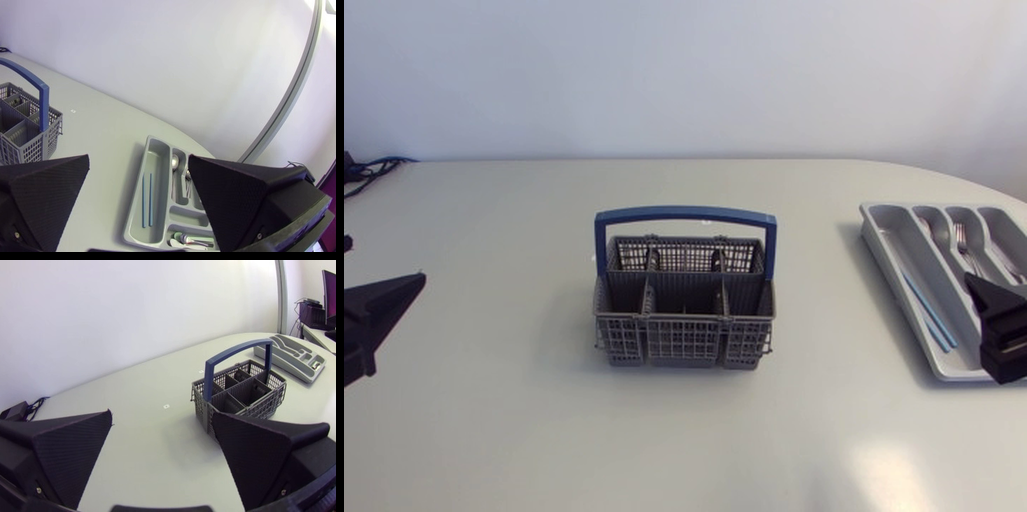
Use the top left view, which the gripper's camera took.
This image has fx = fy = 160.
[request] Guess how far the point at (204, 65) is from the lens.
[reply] 72.1 cm
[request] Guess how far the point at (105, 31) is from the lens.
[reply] 61.4 cm
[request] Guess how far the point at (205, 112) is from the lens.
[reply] 83.9 cm
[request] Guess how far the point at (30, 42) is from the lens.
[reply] 57.3 cm
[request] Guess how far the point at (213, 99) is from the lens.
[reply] 80.5 cm
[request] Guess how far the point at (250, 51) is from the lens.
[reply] 68.4 cm
